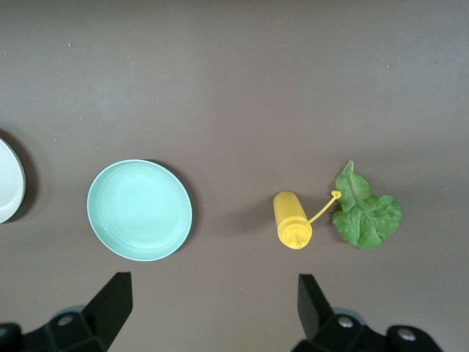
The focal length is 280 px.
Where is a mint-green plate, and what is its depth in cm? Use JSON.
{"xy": [139, 203], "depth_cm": 53.9}
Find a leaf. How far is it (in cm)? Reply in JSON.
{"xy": [367, 219], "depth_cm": 51.7}
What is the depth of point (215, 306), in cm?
58.8
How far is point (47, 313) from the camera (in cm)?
61.5
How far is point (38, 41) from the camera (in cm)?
49.0
